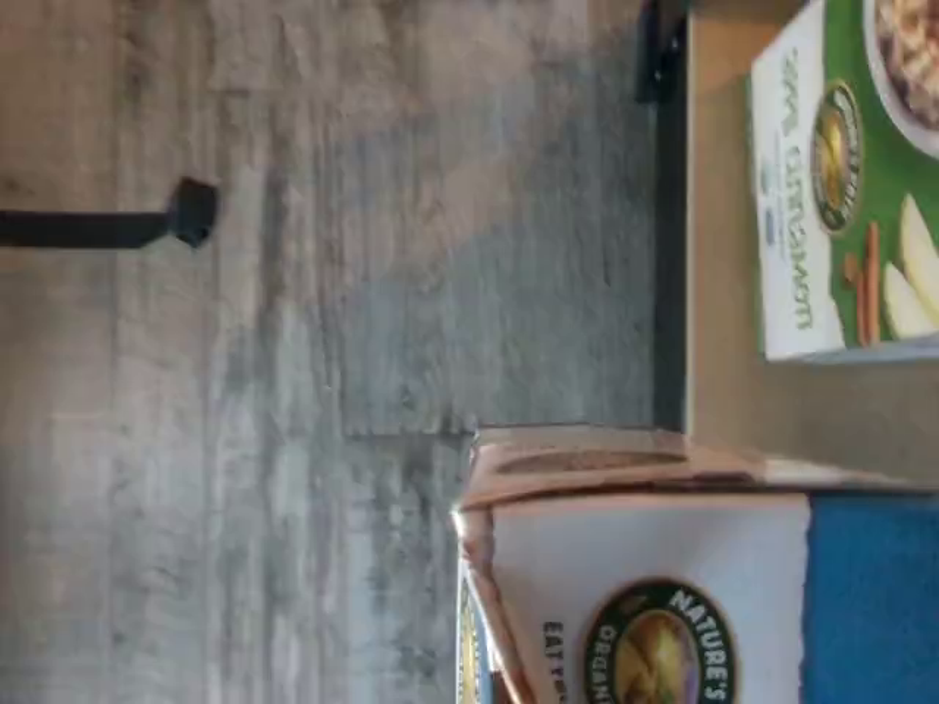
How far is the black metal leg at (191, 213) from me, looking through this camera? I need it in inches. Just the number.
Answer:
18.0
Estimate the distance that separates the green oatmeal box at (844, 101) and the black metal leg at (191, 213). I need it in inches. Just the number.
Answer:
12.5
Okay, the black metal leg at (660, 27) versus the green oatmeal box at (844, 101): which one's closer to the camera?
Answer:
green oatmeal box
